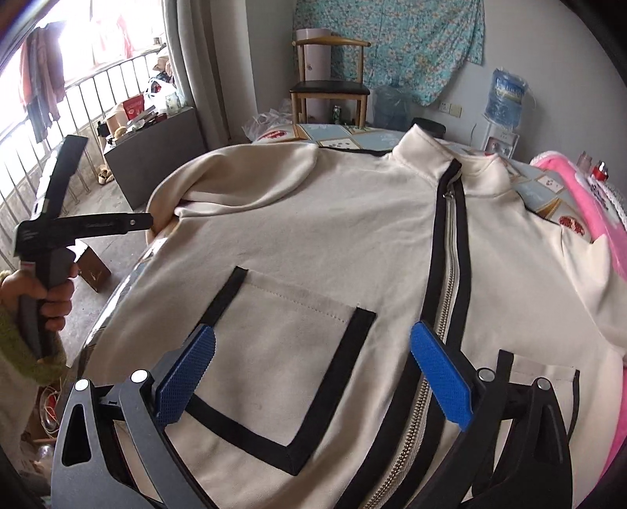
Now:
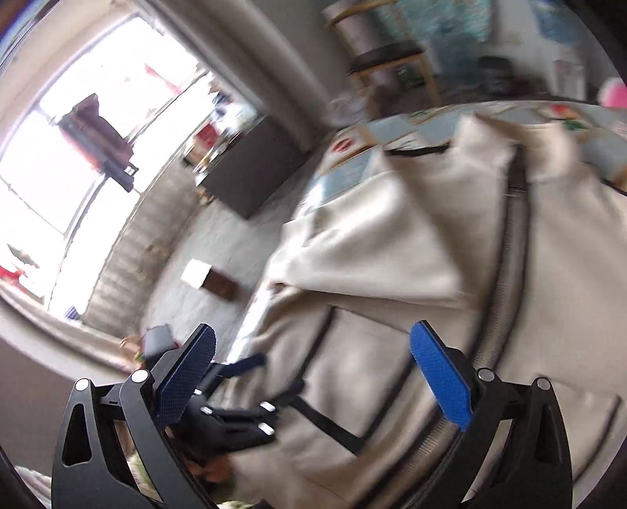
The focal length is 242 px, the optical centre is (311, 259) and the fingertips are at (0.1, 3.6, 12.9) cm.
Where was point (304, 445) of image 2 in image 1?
[200, 464]
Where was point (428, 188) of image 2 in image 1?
[360, 177]
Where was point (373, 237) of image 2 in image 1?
[297, 204]
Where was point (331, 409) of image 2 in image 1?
[238, 407]
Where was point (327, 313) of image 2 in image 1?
[231, 277]
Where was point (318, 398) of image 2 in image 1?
[216, 389]
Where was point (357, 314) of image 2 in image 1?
[272, 276]
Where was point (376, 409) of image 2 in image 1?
[309, 403]
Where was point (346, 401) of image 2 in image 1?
[261, 394]
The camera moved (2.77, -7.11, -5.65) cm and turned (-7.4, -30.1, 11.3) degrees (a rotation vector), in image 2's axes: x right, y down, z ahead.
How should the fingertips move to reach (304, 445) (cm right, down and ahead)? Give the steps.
Match in image 1: (200, 464)
Lens distortion: too large to triangulate
Depth ≈ 21.2 cm
Right of the camera ≈ -0.8 cm
Down from the camera ≈ 20.9 cm
From the fingertips = (right, down, depth) − fingertips = (-0.8, 20.9, 21.2) − (0.1, 3.6, 12.9) = (-0.9, 17.3, 8.3) cm
Between the fingers? no
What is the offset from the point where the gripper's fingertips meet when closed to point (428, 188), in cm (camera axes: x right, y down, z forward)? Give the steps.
Match in image 1: (360, 177)
Lens distortion: significant, but it mostly cancels in the depth
Without the rotation = (360, 177) rotated by (7.4, 30.1, -11.3) degrees = (504, 82)
Parallax in y = 82 − 188 = -106 px
Pixels from centre = 82 − 259 = -177 px
Depth = (focal length × move down − pixels from centre × move ahead) / parallax = (242 × (-7.11) − (-177) × (-5.65)) / (-106) = (-1720.62 − 1000.05) / (-106) = -2720.67 / (-106) = 25.7 cm
Right of the camera ≈ 14.1 cm
Down from the camera ≈ -8.5 cm
From the fingertips = (right, down, depth) − fingertips = (14.1, -8.5, 25.7) − (0.1, 3.6, 12.9) = (14.0, -12.1, 12.8) cm
Between the fingers? no
